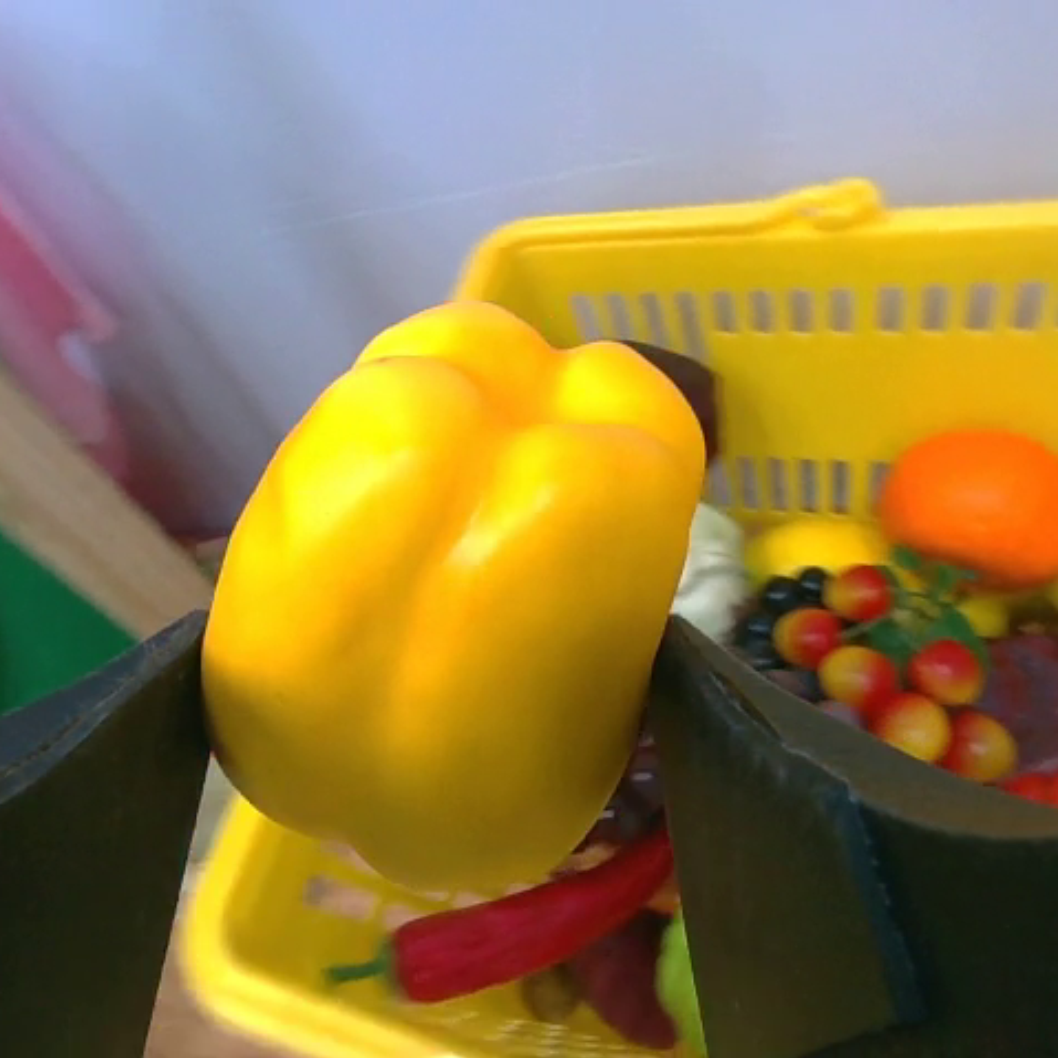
Before the grasp: does the yellow bell pepper fit within a 10cm grip aperture? Answer yes or no.
Answer:
Yes.
Distance from the orange at (988, 502) to the yellow bell pepper at (458, 553)? Reply in plain English.
Answer:
Close to 30.1cm.
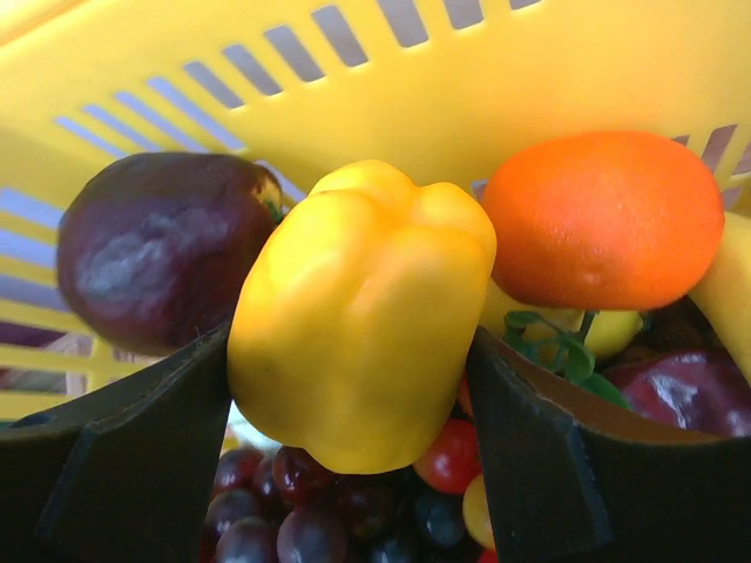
Distance from the orange at (608, 219) to the yellow bell pepper at (356, 321)? Reply in plain English.
Answer:
Close to 7.8cm.
